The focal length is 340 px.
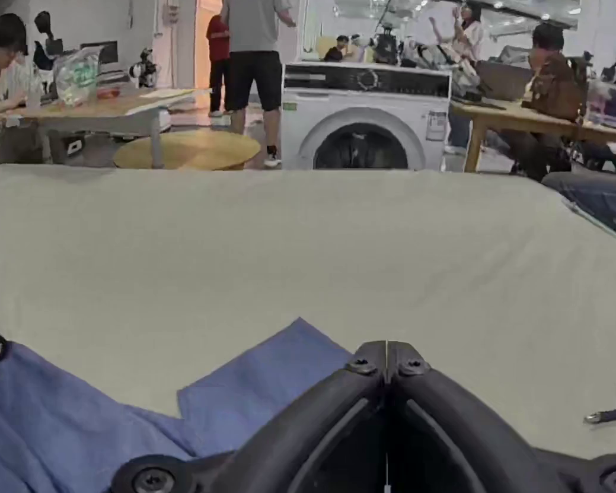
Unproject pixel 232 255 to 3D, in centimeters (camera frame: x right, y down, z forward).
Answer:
(-11.7, 1.6, 52.0)

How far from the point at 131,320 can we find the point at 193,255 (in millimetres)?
159

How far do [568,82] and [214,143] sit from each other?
168.9 centimetres

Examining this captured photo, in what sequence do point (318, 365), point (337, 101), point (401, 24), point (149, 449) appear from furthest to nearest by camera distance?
point (401, 24) → point (337, 101) → point (318, 365) → point (149, 449)

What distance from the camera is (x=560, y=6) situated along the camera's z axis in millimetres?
4630

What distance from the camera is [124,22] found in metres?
4.433

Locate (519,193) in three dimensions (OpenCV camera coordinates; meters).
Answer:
(0.534, -0.124, 0.730)

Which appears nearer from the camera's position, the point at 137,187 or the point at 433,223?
the point at 433,223

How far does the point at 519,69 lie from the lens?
1152 millimetres

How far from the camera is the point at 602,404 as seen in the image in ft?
0.749

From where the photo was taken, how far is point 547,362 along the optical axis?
0.293 meters

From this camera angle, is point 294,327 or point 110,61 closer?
point 294,327

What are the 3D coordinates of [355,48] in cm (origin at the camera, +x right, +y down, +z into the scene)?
(68.7, -334.3, 501.7)

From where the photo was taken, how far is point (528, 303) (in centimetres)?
38.2

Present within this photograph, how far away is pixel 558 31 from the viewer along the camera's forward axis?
51.05 inches

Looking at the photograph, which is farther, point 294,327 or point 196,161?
point 196,161

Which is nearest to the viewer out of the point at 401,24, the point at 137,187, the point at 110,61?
the point at 137,187

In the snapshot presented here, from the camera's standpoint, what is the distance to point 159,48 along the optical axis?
483.4 cm

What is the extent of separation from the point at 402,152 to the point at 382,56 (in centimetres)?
198.5

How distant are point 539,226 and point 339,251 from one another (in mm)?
419

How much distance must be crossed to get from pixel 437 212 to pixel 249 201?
394 mm

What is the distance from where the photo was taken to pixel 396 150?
113.9 cm

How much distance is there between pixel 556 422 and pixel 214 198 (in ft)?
2.315
